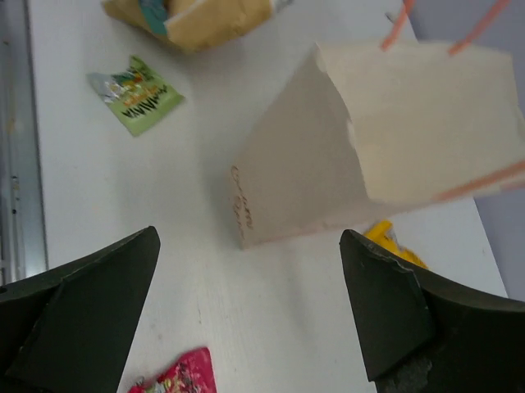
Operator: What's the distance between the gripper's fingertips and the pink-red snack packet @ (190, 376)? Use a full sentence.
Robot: The straight-line distance between the gripper tips and the pink-red snack packet @ (190, 376) is 29.9 cm.
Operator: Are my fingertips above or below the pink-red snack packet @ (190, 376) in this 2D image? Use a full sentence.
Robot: The fingertips appear above the pink-red snack packet @ (190, 376) in the 2D image.
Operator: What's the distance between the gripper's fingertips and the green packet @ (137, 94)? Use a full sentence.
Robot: The straight-line distance between the gripper tips and the green packet @ (137, 94) is 37.3 cm.
